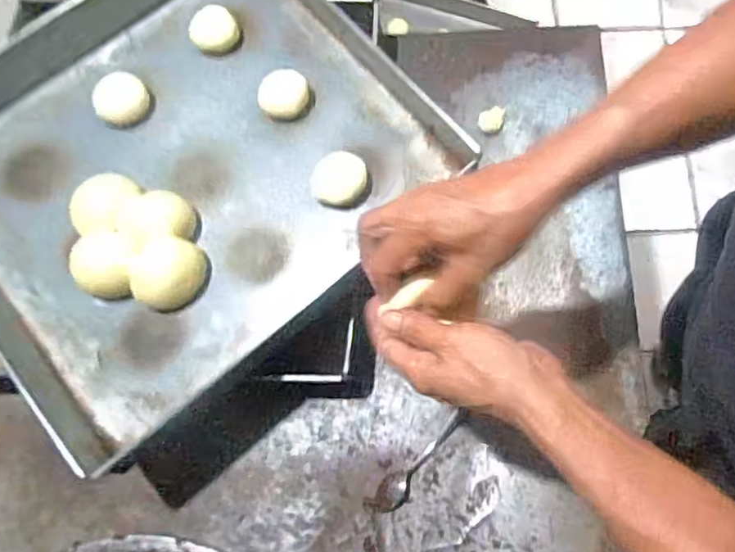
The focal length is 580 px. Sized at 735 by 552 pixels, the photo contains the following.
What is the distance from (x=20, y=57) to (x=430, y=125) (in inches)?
18.07

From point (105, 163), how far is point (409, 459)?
0.472m

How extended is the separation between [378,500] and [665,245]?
1.127m

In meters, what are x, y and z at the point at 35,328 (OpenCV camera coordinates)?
(-0.322, 0.051, 0.657)

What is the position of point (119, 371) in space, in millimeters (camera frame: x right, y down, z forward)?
(-239, 95, 642)

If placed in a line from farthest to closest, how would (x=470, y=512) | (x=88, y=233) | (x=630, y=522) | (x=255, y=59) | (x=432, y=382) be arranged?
(x=255, y=59)
(x=88, y=233)
(x=470, y=512)
(x=432, y=382)
(x=630, y=522)

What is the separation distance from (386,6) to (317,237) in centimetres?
113.9

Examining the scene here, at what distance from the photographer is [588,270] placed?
63.2 centimetres

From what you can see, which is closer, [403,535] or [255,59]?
[403,535]

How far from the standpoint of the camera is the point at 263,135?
2.248 ft

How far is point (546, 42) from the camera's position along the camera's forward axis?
71.9cm

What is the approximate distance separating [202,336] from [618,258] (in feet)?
1.499

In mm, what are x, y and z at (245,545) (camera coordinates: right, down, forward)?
(-116, 270, 621)

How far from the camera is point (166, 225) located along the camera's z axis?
0.635m

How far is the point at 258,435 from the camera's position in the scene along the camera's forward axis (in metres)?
0.652

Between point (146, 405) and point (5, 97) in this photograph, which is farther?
point (5, 97)

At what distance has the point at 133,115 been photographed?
69.7 centimetres

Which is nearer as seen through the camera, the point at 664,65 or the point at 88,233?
the point at 664,65

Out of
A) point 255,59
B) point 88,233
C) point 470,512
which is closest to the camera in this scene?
point 470,512

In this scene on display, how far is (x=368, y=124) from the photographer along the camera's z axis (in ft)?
2.184

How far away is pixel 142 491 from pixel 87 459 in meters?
0.131

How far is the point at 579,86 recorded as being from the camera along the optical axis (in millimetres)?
687

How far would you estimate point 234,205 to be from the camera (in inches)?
26.22
